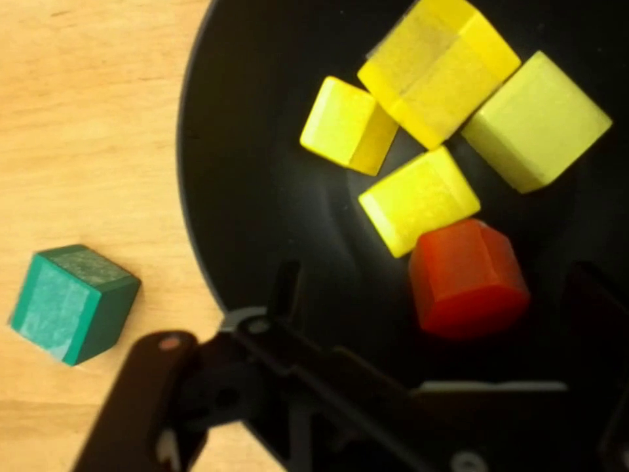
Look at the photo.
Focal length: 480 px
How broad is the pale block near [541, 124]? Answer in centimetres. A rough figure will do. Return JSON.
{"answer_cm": 4}
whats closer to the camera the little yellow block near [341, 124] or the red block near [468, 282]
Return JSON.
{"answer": "red block"}
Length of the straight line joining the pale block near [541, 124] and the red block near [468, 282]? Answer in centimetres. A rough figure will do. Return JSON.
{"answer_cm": 6}
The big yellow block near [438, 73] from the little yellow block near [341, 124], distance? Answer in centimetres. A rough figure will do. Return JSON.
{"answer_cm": 4}
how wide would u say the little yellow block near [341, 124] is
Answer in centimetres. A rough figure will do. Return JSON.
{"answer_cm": 3}
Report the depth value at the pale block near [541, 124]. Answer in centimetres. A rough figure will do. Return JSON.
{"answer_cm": 16}
